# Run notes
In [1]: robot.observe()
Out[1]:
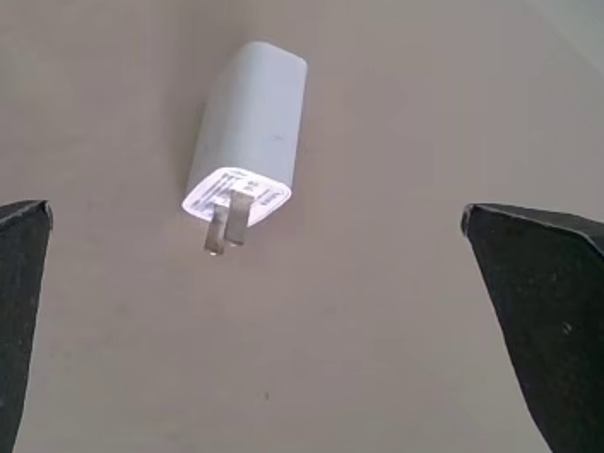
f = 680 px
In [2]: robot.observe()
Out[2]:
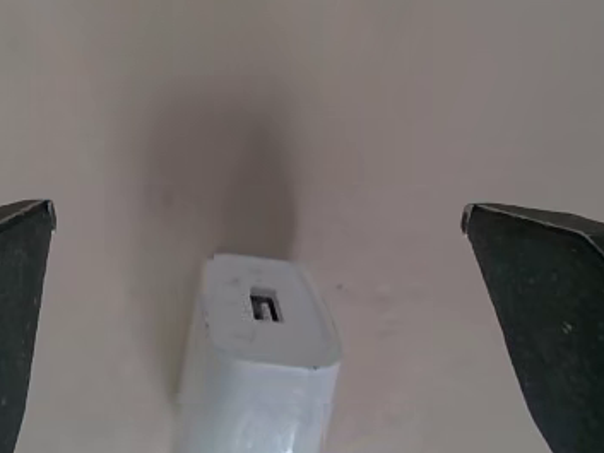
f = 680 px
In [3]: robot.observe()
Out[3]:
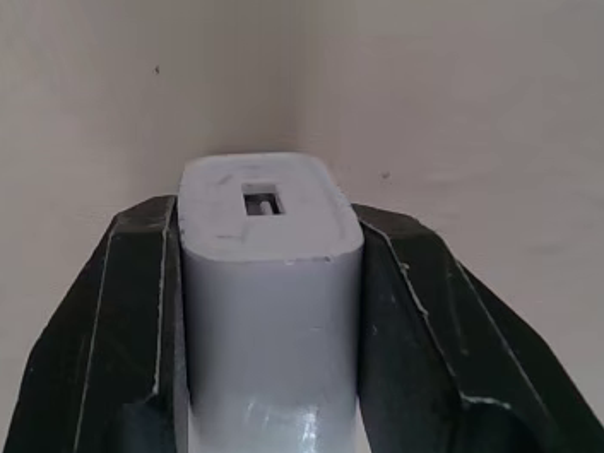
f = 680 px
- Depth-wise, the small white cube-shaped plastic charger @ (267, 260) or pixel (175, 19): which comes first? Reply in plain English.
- The nearer one is the small white cube-shaped plastic charger @ (267, 260).
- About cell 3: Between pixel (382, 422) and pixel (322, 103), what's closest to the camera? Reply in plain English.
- Pixel (382, 422) is closer to the camera.
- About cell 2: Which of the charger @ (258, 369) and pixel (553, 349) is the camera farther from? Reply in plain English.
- Probably the charger @ (258, 369).
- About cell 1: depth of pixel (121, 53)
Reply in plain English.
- Approximately 22 cm.
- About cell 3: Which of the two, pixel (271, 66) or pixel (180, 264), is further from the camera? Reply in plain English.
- The farther one is pixel (271, 66).
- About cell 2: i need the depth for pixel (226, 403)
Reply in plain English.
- About 12 cm.
